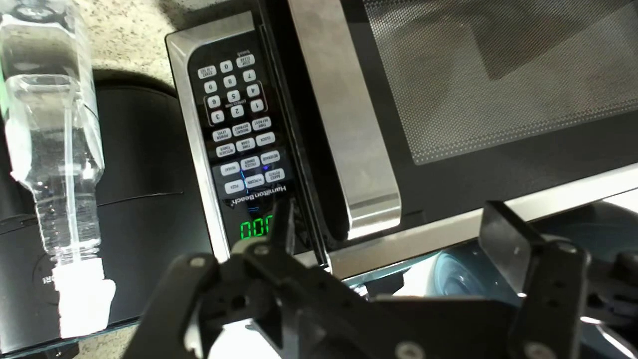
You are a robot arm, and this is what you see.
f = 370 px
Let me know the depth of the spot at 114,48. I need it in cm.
39.5

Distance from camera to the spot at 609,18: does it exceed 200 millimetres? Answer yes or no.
Yes.

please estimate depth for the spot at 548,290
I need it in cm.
9.0

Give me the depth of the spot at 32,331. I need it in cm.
36.5

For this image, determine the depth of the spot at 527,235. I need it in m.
0.129

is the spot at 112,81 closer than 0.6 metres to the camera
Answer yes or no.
Yes.

